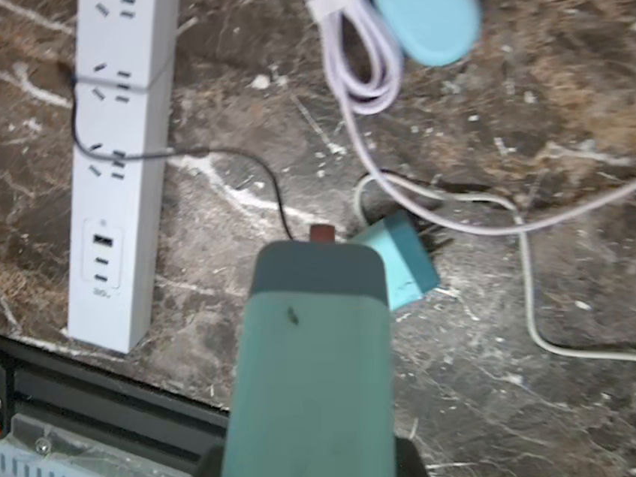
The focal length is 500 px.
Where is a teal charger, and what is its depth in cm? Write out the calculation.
Location: (308, 471)
Endpoints: (231, 411), (392, 406)
Apparent size = sqrt((392 - 231)^2 + (411 - 406)^2) = 161 px
Real size: about 2.5 cm
Depth = focal length * real size / apparent size = 500 * 2.5 / 161 = 7.8 cm
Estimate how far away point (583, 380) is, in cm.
30.1
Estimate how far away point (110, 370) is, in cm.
37.4
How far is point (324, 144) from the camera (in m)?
0.29
